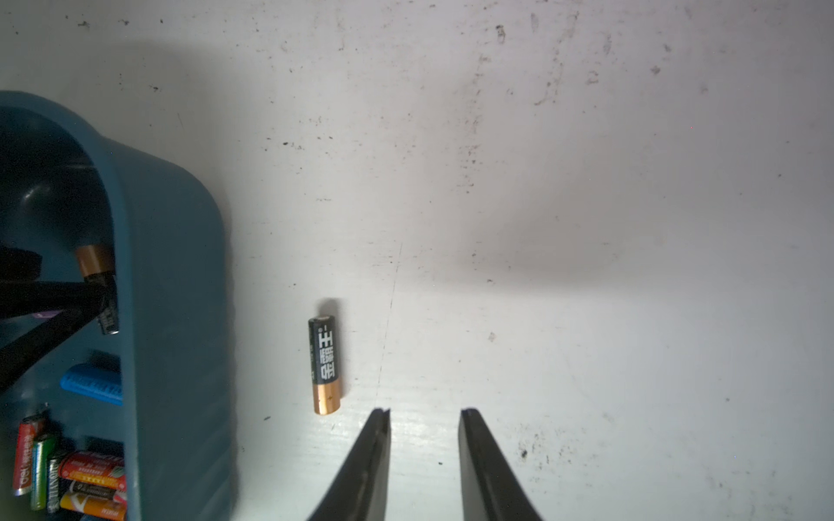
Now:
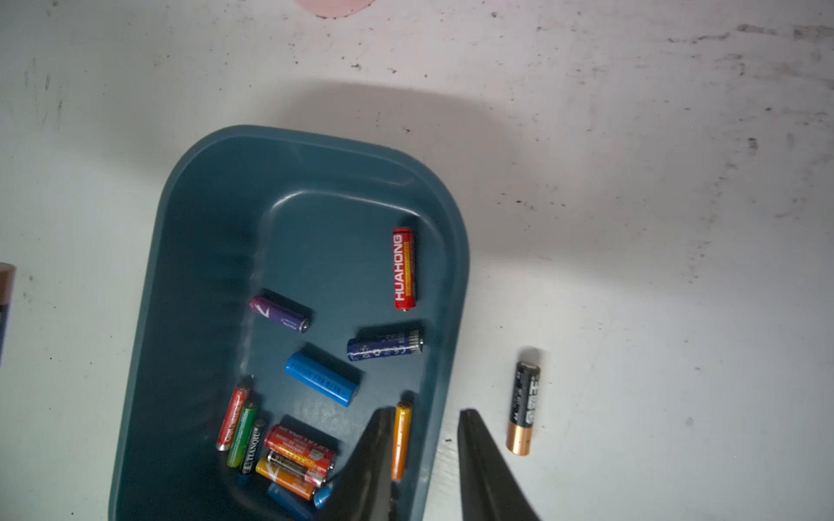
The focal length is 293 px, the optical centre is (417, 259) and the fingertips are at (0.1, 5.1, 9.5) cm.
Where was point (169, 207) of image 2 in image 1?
out of view
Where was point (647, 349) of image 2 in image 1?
[439, 272]
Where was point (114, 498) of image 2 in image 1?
out of view
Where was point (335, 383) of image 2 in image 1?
[117, 386]
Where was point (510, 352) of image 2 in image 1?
[308, 309]
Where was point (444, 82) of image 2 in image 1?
[182, 25]
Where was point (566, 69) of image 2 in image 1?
out of view
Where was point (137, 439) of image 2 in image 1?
out of view
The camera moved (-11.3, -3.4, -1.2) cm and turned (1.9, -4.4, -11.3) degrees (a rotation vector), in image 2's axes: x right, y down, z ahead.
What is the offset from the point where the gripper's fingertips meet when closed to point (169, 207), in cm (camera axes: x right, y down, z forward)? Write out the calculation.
Same point in image 1: out of view, so can't triangulate
Depth: about 15.4 cm
Right of the camera: about -13.1 cm
Down from the camera: about -2.5 cm
Offset = (right, down, depth) - fingertips = (-13.1, -2.5, 15.4) - (0.1, 5.1, 9.5) = (-13.2, -7.6, 5.9) cm
Between the fingers? no
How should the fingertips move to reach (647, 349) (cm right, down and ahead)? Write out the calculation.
Same point in image 1: (439, 272)
Lens distortion: small
Corrected for the turn = (439, 272) rotated by (-1.9, 4.4, 11.3) degrees = (458, 288)
Parallax in x = 458 - 647 = -189 px
Pixels from centre = 458 - 417 = 41 px
Depth = (focal length * move right - pixels from centre * move ahead) / parallax = (293 * (-11.3) - 41 * (-1.2)) / (-189) = (-3310.9 - (-49.2)) / (-189) = -3261.7 / (-189) = 17.3 cm
Right of the camera: about 13.6 cm
Down from the camera: about 4.9 cm
Offset = (right, down, depth) - fingertips = (13.6, 4.9, 17.3) - (0.1, 5.1, 9.5) = (13.5, -0.2, 7.8) cm
Between the fingers? no
